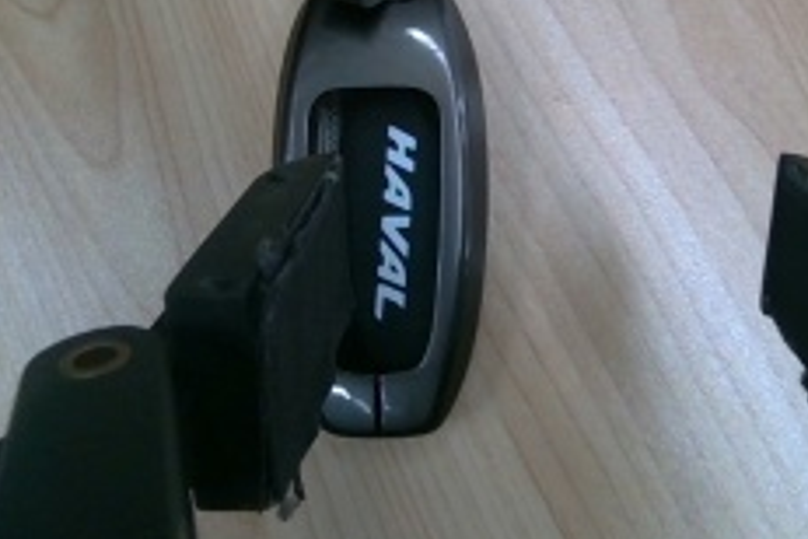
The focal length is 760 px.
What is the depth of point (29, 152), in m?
0.162
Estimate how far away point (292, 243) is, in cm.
7.8
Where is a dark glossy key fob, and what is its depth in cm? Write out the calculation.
Position in the image: (383, 89)
Opposite edges: (381, 5), (381, 435)
Size in pixels = 435 − 5 = 430 px
True size ≈ 8.1 cm
Distance from the camera = focal length × true size / size in pixels = 760 × 8.1 / 430 = 14.3 cm
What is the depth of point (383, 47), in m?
0.145
